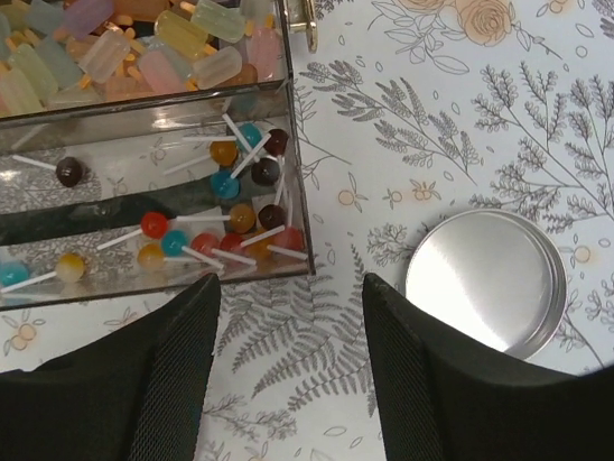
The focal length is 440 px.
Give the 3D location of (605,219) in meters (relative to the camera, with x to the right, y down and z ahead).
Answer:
(0.165, -0.006, 0.246)

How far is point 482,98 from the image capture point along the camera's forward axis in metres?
0.241

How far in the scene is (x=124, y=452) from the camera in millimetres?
69

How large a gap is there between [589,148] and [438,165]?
8.4cm

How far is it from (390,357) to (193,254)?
155mm

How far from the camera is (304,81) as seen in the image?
0.239 metres

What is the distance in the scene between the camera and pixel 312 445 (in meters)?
0.250

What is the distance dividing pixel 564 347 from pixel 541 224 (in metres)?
0.070

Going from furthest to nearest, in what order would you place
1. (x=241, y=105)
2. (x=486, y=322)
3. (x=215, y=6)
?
(x=486, y=322)
(x=215, y=6)
(x=241, y=105)

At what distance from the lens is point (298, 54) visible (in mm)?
238

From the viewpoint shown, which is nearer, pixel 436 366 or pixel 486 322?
pixel 436 366

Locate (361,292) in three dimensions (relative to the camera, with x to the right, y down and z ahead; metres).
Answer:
(0.030, 0.034, 0.245)

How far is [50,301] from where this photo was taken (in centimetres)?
23.5

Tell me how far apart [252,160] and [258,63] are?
0.052 m

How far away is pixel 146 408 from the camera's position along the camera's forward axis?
0.257ft

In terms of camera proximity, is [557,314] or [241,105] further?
[557,314]

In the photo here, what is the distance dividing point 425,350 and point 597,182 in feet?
0.712

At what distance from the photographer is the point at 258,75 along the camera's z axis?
231 millimetres

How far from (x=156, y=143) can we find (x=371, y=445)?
0.683ft

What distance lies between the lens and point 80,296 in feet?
0.780

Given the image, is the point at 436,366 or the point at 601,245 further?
the point at 601,245

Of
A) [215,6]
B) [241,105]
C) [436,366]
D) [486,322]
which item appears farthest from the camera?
[486,322]

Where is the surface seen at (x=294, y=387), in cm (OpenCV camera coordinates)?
(-0.7, 8.8, 24.8)
